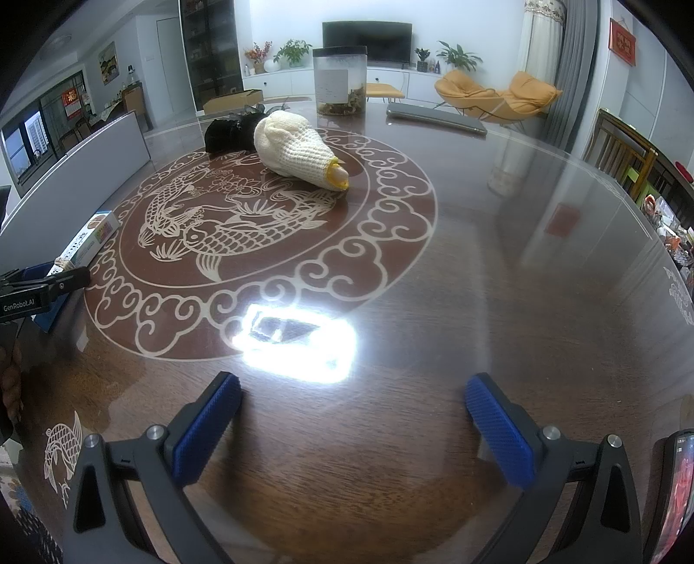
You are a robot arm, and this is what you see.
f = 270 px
how far away is the spot at (208, 404) from the camera in this shot
Tell me briefly.
Roughly 8.2 cm from the viewpoint.

Compare the depth of the spot at (295, 148) and the spot at (191, 299). Which is farther? Answer in a sentence.
The spot at (295, 148) is more distant.

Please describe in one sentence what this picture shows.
The picture shows a wide-angle view past two blue-padded gripper fingers over a glossy brown table decorated with fish and cloud motifs, on which a cream-coloured knitted item and other objects rest, with a living room in the background.

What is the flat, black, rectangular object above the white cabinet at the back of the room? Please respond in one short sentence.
It is a television.

Which is farther away in this picture, the spot at (241, 101) or the spot at (348, 282)? Answer in a sentence.
The spot at (241, 101) is farther.

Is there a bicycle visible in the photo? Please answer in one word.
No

